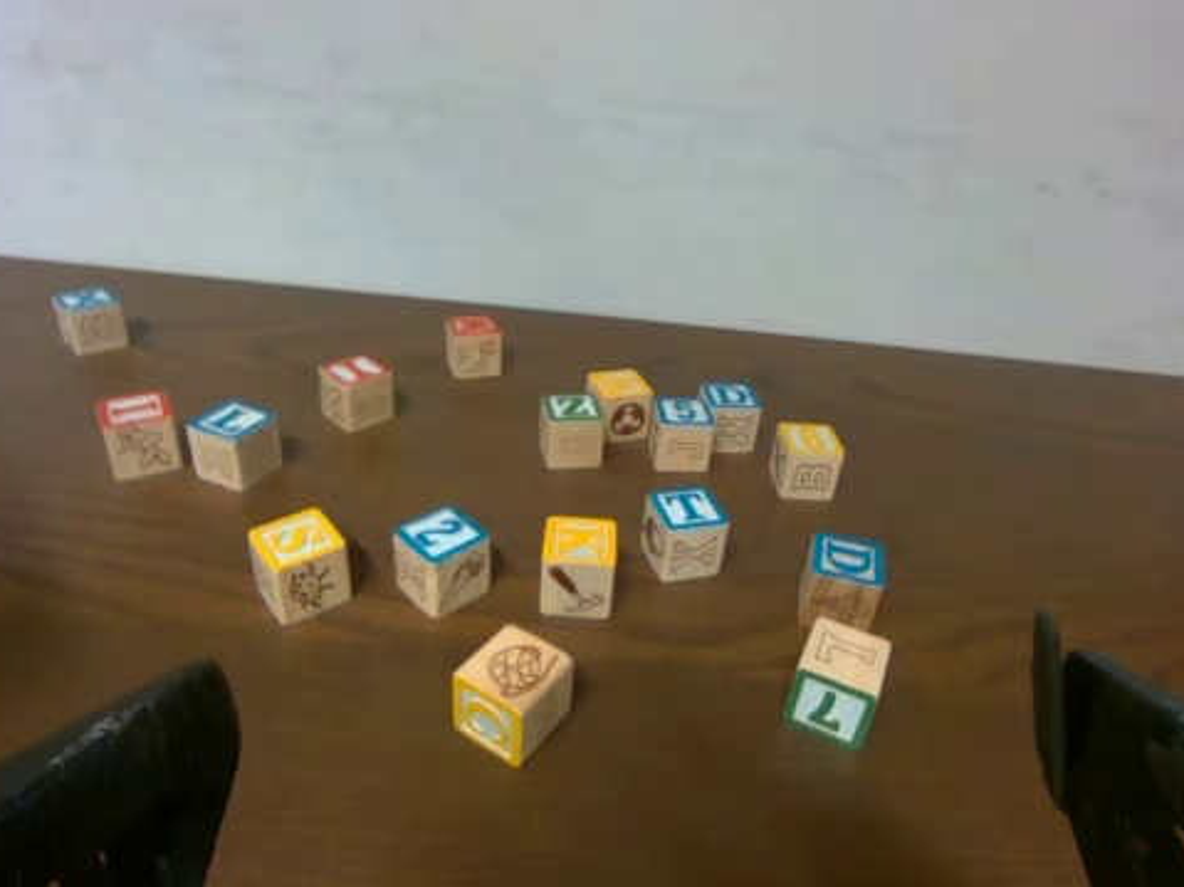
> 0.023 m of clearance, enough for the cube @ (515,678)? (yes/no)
no
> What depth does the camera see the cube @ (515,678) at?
0.271 m.
